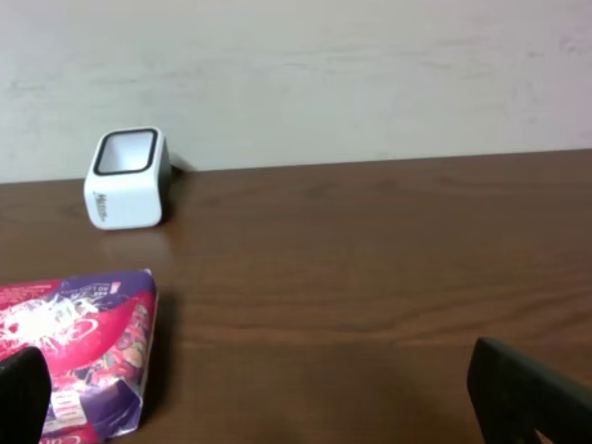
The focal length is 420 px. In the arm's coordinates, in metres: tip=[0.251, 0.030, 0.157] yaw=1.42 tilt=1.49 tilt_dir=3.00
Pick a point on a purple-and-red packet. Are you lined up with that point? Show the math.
Purple-and-red packet: at (81, 317)
Where the gripper would land if lowered vertically: below the picture
Offset right in the picture ≈ -0.125 m
Offset up in the picture ≈ 0.145 m
Picture right, in the arm's axes = (cos(yaw), sin(yaw)) = (cos(1.42), sin(1.42)) = (0.150, 0.989)
Picture up, in the arm's axes = (-sin(yaw), cos(yaw)) = (-0.989, 0.150)
Move = offset right × picture right + offset up × picture up = -0.125 × (0.150, 0.989) + 0.145 × (-0.989, 0.150) = (-0.162, -0.102) m
Target = tip + move = (0.251, 0.030) + (-0.162, -0.102) = (0.089, -0.072) m
Length of the move = √((-0.162)² + (-0.102)²) = 0.191 m
Lined up (within 0.02 m)? 0.191 ≥ 0.02, so no
